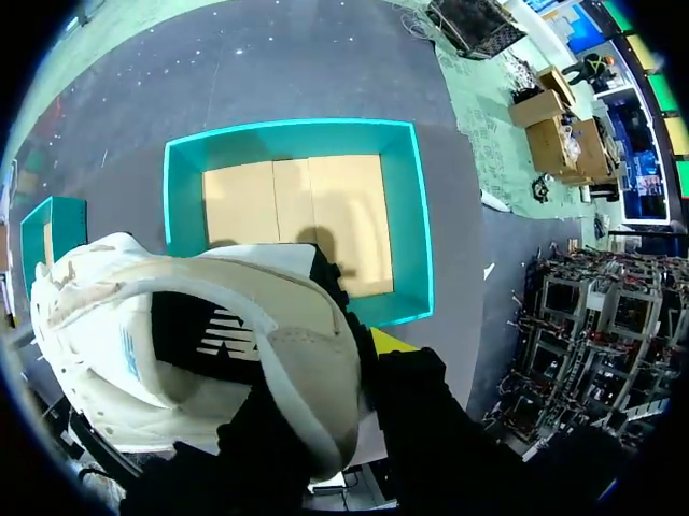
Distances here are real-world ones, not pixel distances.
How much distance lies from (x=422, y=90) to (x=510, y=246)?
55.43 inches

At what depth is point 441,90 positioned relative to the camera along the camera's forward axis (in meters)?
1.33

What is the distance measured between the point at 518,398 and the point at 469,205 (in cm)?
269.9

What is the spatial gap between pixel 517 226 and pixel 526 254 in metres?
0.31

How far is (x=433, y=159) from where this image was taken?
47.2 cm

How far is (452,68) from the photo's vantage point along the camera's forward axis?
1.36 metres

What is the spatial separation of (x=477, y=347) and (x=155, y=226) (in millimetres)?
869

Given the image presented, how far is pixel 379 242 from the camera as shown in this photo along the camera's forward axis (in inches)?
17.52

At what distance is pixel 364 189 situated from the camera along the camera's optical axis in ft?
1.41

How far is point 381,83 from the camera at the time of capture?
1.21 metres

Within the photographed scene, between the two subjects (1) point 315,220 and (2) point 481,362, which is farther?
(2) point 481,362

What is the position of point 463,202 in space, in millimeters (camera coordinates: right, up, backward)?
(276, 109, -498)

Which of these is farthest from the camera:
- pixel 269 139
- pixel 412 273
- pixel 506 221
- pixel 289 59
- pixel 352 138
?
pixel 506 221

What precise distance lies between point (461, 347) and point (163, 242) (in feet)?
2.50

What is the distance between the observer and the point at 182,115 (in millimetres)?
528

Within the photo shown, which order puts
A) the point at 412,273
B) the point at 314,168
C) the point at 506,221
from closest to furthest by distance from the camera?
the point at 412,273, the point at 314,168, the point at 506,221

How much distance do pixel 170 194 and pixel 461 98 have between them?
196.3 cm

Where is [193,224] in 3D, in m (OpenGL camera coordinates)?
(-0.259, 0.039, -0.314)

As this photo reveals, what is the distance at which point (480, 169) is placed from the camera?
56.41 inches

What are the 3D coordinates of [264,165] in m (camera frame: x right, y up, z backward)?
(-0.157, 0.152, -0.383)

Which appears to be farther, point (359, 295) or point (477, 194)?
point (477, 194)

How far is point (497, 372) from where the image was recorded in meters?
1.65
